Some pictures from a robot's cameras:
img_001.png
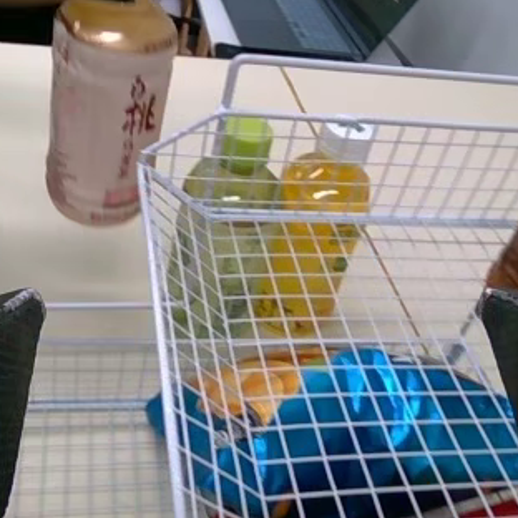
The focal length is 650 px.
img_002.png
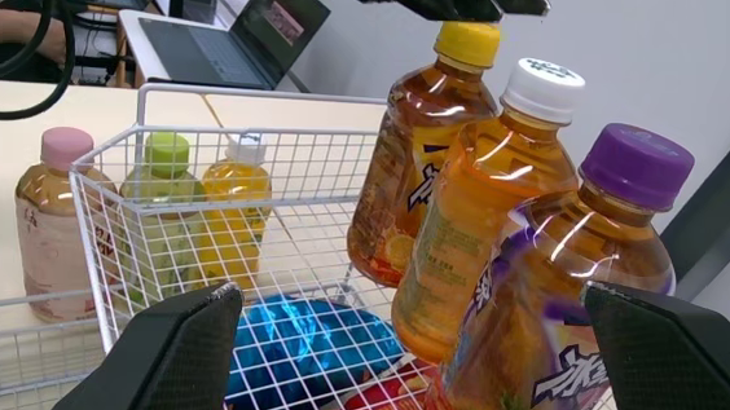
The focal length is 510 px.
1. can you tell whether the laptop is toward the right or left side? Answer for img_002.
left
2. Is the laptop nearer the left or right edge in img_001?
right
